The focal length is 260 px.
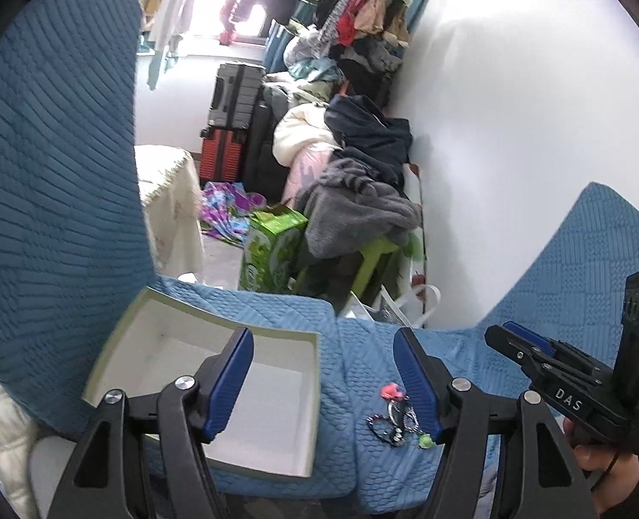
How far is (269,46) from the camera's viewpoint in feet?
4.374

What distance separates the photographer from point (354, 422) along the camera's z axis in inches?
13.04

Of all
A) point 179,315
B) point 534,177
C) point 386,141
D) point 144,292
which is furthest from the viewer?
point 386,141

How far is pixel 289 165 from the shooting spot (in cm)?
121.0

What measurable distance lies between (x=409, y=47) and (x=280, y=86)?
82.8cm

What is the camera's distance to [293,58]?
1.245 metres

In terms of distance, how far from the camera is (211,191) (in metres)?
1.352

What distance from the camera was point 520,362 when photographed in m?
0.137

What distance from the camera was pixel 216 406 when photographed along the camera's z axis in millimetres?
71

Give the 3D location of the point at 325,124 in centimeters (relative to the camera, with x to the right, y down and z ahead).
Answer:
(2.5, -56.0, 98.7)

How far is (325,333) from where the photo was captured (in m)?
0.453

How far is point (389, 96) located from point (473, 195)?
94.6 cm

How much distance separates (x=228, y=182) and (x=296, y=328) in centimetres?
133.7

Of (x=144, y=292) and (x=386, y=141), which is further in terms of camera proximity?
(x=386, y=141)

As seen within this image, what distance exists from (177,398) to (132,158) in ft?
1.208

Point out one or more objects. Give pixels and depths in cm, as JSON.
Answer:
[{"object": "white wall", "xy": [518, 132], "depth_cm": 53.1}, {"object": "green carton", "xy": [271, 252], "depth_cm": 82.6}]

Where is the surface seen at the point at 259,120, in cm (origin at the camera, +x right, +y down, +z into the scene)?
(-33.1, -76.4, 127.0)

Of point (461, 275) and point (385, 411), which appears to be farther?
point (461, 275)
